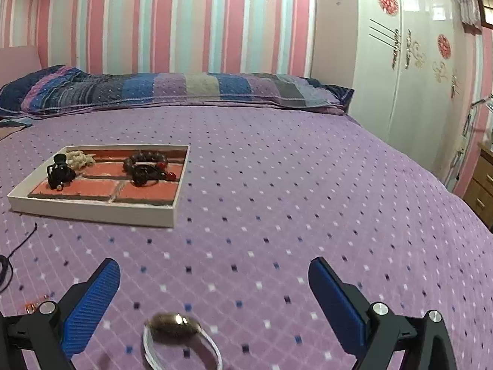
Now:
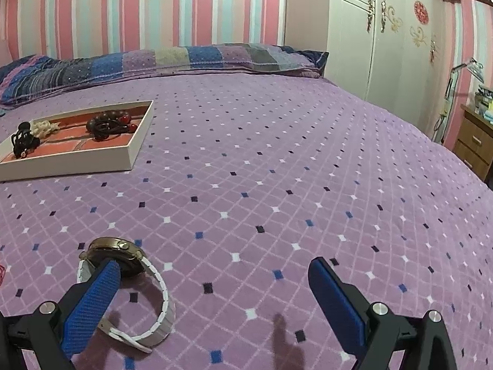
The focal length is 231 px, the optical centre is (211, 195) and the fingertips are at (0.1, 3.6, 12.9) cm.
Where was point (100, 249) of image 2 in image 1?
[167, 323]
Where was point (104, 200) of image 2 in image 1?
[152, 260]
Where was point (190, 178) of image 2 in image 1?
[229, 244]
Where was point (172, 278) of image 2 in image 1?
[217, 339]
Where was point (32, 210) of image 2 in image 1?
[79, 259]
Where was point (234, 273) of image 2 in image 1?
[266, 337]
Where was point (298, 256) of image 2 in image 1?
[314, 325]
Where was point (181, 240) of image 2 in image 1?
[224, 308]
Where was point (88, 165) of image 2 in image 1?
[132, 219]
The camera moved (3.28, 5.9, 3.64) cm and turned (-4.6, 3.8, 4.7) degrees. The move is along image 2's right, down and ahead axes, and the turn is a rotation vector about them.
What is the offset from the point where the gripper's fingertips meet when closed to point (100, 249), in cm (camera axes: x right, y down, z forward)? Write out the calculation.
Match in image 1: (167, 323)
Lens distortion: too large to triangulate
Estimated depth ~ 13.5 cm
Right of the camera ~ -7.2 cm
Down from the camera ~ 3.5 cm
Offset = (right, down, depth) - fingertips = (-7.2, 3.5, 13.5) - (0.1, 3.6, 12.9) = (-7.3, -0.1, 0.6) cm
Between the fingers? no
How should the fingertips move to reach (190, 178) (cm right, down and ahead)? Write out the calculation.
Match in image 1: (229, 244)
Lens distortion: small
With the camera's turn undone = (229, 244) rotated by (4.6, -3.8, -4.7) degrees = (217, 224)
Parallax in y = 224 - 178 = 46 px
Pixels from centre = 224 - 195 = 29 px
Depth = (focal length * move down - pixels from centre * move ahead) / parallax = (231 * 5.9 - 29 * 3.64) / 46 = (1362.9 - 105.56) / 46 = 1257.34 / 46 = 27.3 cm
Right of the camera = (x - centre x) * depth / focal length = (190 - 211) * 27.3 / 231 = -2.5 cm
Down from the camera = (y - centre y) * depth / focal length = (178 - 195) * 27.3 / 231 = -2.0 cm
Offset = (right, down, depth) - fingertips = (-2.5, -2.0, 27.3) - (0.1, 3.6, 12.9) = (-2.6, -5.6, 14.4) cm
Between the fingers? no
